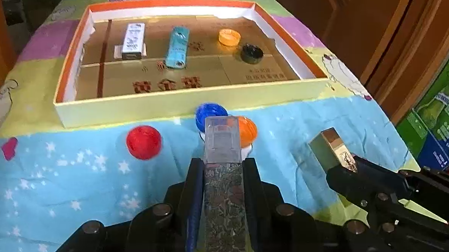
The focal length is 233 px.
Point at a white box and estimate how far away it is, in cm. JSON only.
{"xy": [133, 40], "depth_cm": 27.2}
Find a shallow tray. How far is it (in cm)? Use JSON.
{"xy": [189, 101], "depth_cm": 21.4}
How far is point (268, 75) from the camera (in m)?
0.30
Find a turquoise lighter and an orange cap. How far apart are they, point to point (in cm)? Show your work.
Turquoise lighter: at (178, 47), depth ≈ 27.6 cm
Orange cap: at (229, 36), depth ≈ 31.9 cm
Difference across the image ≈ 6.8 cm
Depth difference = 31.9 − 27.6 = 4.3 cm
Straight-line distance = √(difference across the image² + depth difference²) = √(6.8² + 4.3²) = 8.0 cm
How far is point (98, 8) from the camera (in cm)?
31.4
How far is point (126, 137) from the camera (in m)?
0.20
